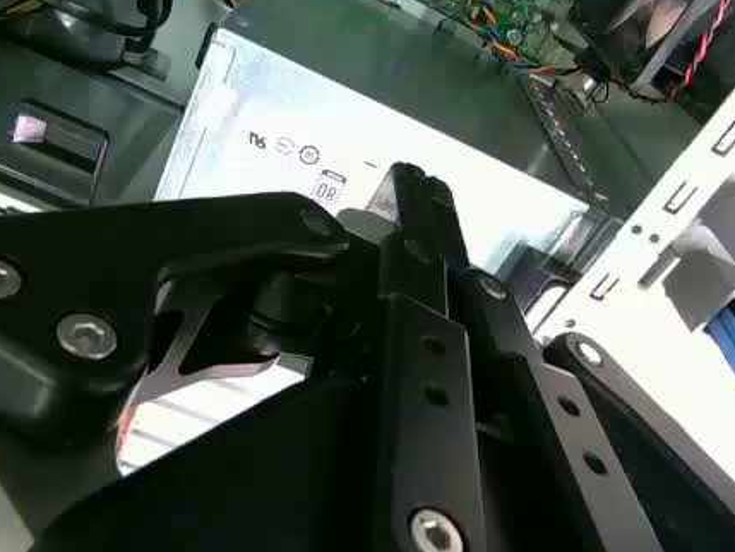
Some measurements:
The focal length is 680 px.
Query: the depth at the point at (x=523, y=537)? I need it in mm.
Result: 78mm.
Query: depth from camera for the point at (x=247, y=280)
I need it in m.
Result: 0.104m.
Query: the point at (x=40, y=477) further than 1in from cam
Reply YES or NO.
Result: YES.
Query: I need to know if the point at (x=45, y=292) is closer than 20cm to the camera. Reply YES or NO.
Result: YES.
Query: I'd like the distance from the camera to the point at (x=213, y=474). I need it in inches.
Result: 2.8in.
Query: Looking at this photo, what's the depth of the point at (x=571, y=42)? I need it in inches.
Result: 11.5in.
